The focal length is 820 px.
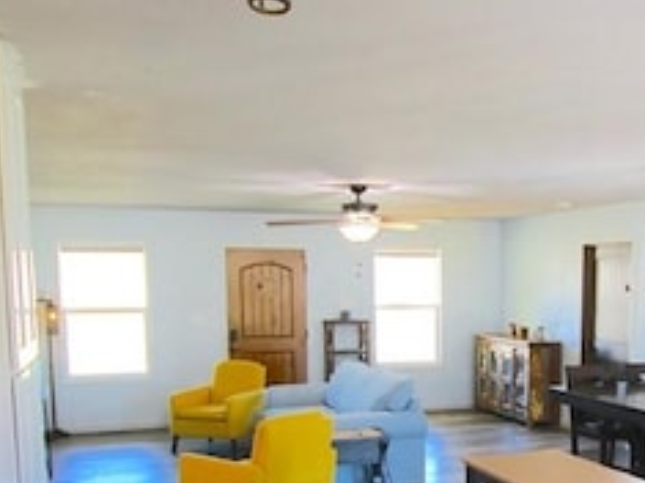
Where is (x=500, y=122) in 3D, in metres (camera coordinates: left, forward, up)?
(-0.87, 3.97, 0.56)

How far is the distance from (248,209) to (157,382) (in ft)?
6.86

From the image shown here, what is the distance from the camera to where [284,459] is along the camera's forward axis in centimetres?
480

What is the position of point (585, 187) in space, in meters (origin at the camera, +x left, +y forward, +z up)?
(-2.14, 6.49, 0.43)

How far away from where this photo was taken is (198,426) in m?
7.59

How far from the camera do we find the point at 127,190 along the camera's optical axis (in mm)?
7456

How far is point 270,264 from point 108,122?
5211 millimetres

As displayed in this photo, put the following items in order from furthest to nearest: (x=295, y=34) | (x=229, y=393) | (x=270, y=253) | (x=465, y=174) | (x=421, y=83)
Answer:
1. (x=270, y=253)
2. (x=229, y=393)
3. (x=465, y=174)
4. (x=421, y=83)
5. (x=295, y=34)

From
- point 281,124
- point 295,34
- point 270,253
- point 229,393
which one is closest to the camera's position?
point 295,34

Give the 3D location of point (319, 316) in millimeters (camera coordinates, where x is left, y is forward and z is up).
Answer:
(-13, 9590, -898)

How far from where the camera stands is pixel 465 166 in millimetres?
5405

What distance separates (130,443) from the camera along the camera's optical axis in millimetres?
8348

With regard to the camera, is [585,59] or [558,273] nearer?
[585,59]

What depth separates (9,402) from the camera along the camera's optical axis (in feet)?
9.41

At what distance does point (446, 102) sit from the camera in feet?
11.9

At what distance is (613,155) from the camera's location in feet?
15.7

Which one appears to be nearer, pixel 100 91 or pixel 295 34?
pixel 295 34

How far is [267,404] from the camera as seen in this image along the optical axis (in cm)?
720

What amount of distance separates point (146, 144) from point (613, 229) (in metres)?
4.85

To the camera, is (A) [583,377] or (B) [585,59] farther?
(A) [583,377]

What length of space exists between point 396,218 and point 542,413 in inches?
108

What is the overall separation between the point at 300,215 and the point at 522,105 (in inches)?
228

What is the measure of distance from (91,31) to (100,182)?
411cm
